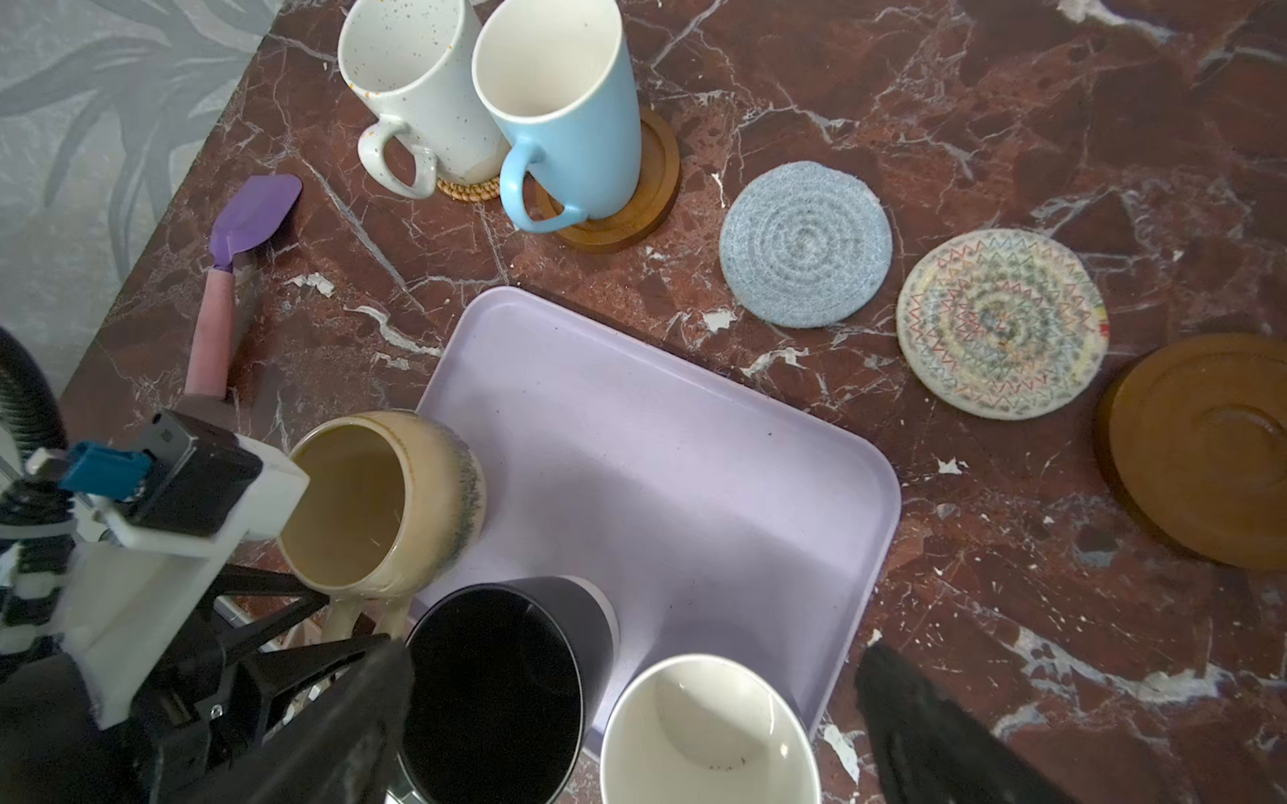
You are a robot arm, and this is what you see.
Not the length, the width: how wide is the grey-blue coaster at (806, 241)? No need to be exact. Reply in plain English.
Answer: Best guess: 11 centimetres.
What depth does the camera see the cream spiral coaster at (1003, 319) at? No need to be exact. Reply in plain English.
Answer: Approximately 26 centimetres.
